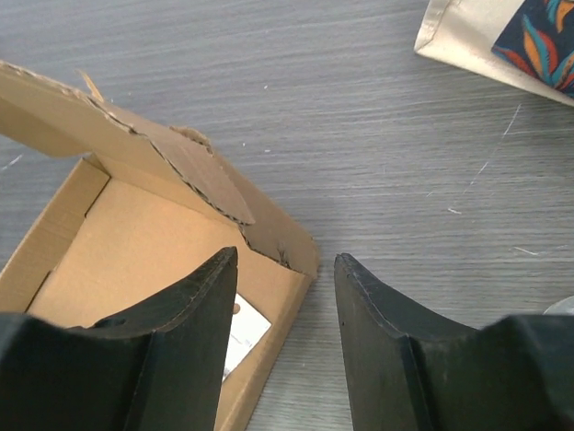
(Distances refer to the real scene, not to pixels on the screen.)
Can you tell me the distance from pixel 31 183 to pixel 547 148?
0.419 m

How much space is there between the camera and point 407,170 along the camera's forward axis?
0.253 metres

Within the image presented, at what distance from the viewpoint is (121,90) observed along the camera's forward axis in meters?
0.347

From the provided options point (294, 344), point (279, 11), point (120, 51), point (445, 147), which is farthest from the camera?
point (120, 51)

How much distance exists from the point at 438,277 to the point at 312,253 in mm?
81

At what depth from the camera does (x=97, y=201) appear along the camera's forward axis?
304mm

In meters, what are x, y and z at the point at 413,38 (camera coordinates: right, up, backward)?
(0.104, 0.146, -0.293)

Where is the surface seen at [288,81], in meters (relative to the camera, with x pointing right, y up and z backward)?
(0.001, 0.114, -0.306)

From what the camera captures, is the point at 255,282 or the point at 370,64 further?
the point at 370,64

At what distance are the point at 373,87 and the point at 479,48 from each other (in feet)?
0.259

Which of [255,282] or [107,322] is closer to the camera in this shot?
[107,322]

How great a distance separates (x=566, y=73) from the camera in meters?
0.217

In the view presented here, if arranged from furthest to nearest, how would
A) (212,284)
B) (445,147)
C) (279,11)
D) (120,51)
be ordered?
1. (120,51)
2. (279,11)
3. (445,147)
4. (212,284)

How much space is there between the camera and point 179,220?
0.279 metres

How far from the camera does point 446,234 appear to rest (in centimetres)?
23.1

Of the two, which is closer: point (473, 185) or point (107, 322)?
point (107, 322)

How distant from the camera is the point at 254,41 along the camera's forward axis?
332 mm

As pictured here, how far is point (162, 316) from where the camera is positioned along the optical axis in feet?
0.263

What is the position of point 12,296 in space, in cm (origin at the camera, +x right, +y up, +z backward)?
(-20.4, -6.0, -26.7)

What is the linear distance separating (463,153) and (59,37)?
435 mm

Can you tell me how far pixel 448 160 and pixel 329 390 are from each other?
17.1cm

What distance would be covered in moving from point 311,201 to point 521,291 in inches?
5.61

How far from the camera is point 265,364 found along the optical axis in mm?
226
